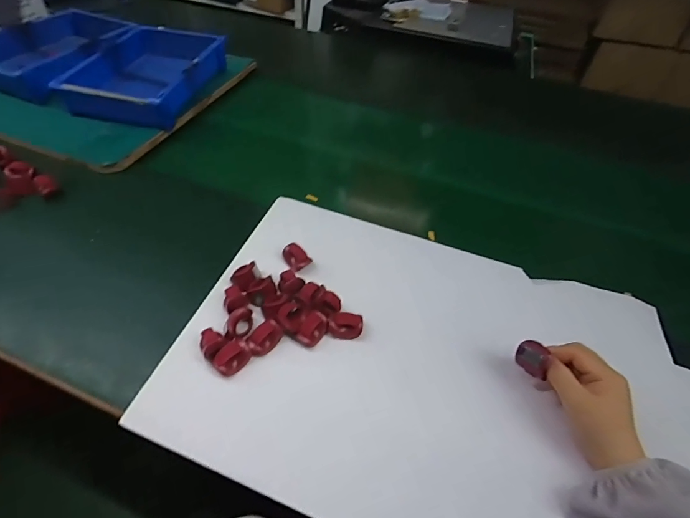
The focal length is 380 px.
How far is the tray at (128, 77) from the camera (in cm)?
77.4
